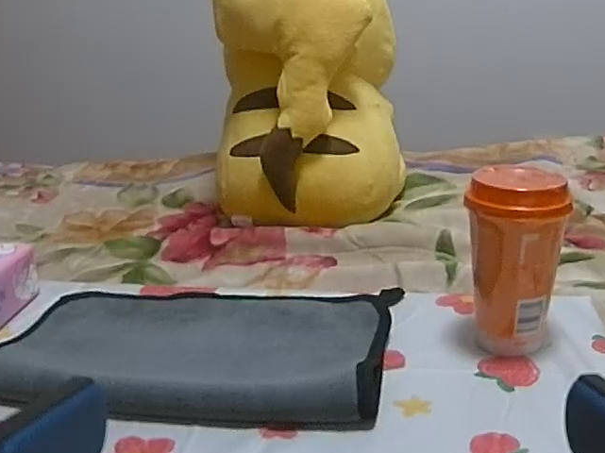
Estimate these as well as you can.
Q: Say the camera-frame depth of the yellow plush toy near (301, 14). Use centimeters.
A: Looks like 77.7 cm.
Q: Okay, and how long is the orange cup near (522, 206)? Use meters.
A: It's 0.145 m long.
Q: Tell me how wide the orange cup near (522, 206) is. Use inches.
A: 2.6 in or so.
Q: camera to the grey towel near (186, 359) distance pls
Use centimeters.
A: Its depth is about 51.3 cm.
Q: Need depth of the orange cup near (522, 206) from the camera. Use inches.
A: Its depth is about 19.1 in.
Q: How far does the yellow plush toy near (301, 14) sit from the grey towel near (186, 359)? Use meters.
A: The distance is about 0.436 m.
